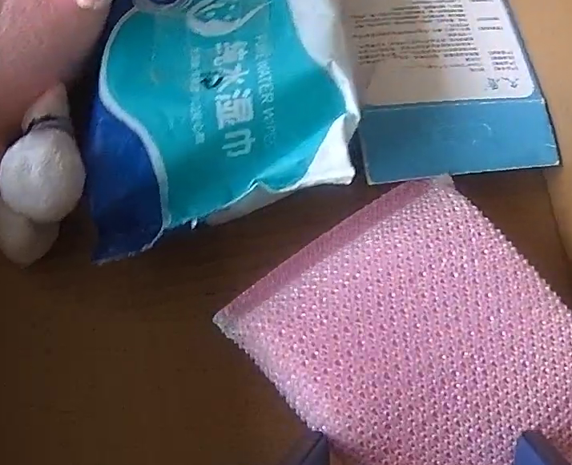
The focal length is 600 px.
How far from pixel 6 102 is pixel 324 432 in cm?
13.0

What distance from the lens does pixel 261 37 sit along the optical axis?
0.530 ft

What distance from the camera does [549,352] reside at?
0.458ft

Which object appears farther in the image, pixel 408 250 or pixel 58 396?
pixel 58 396

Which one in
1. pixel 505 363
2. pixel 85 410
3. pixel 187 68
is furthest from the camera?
pixel 85 410

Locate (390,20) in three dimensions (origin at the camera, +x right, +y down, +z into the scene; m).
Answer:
(0.033, -0.073, 0.194)

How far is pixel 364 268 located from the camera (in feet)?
0.495

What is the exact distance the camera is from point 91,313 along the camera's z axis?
0.201 m

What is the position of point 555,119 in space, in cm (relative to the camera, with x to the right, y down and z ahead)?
(8.8, -4.0, 18.3)

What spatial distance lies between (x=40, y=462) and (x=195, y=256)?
0.090m

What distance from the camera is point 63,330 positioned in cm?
19.9

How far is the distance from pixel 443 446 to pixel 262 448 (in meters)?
0.069

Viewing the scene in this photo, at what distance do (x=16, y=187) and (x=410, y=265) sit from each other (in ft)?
0.353

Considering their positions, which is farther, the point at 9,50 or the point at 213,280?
the point at 213,280

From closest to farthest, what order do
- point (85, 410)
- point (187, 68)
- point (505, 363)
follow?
point (505, 363) < point (187, 68) < point (85, 410)

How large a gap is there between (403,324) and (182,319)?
84mm

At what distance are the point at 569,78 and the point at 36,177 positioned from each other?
16.0 cm

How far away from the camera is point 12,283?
0.206m

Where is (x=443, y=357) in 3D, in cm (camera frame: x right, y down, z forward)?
(3.8, 3.0, 14.1)

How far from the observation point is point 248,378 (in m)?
0.191

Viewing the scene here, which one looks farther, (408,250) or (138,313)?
(138,313)

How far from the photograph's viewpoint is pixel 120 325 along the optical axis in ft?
0.654

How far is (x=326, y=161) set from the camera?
0.513ft
